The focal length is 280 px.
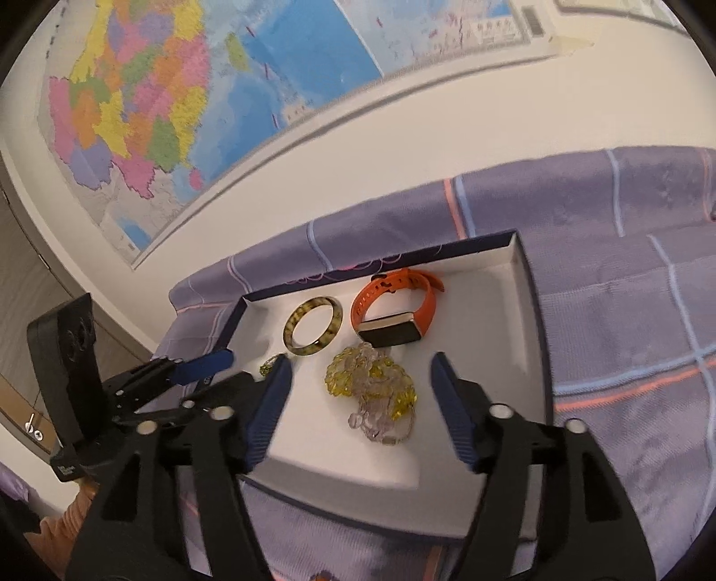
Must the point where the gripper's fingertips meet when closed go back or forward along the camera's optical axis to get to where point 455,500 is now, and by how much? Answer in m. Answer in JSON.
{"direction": "back", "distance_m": 0.022}

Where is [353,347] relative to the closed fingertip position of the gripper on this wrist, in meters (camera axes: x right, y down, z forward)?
(-0.006, 0.010, 0.083)

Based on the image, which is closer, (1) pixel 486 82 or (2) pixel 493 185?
(1) pixel 486 82

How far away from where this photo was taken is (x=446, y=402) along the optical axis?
9.1cm

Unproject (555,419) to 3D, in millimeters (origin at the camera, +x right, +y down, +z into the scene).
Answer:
(86, 58, 88)

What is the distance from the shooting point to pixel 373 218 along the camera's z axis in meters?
0.28

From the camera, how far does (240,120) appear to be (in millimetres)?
238

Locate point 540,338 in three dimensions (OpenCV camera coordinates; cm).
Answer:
(9.6, 2.7, 12.2)

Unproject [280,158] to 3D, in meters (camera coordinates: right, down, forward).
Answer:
(-0.089, -0.143, 0.272)

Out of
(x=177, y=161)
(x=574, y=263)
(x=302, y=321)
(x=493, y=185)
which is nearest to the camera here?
(x=574, y=263)

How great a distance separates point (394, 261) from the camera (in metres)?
0.22

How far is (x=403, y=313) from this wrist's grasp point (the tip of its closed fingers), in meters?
0.06

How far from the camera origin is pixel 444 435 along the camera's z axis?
13.7cm

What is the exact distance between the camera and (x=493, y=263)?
0.19 meters

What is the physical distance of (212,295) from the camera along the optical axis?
46.6 cm

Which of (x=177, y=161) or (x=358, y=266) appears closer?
(x=358, y=266)

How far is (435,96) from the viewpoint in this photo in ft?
0.62

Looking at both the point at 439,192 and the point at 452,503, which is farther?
the point at 439,192

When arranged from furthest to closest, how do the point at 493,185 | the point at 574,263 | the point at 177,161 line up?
1. the point at 177,161
2. the point at 493,185
3. the point at 574,263

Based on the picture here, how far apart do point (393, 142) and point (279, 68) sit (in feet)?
0.44

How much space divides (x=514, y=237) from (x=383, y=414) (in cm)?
15.0

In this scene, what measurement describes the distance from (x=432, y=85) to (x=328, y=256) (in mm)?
222

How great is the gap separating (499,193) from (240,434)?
253 mm

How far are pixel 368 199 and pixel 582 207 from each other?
223 millimetres

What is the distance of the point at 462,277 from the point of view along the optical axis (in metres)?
0.20

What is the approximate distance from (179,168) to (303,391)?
1.122 ft

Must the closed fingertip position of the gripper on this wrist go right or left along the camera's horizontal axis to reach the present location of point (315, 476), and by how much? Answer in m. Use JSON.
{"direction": "left", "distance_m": 0.031}
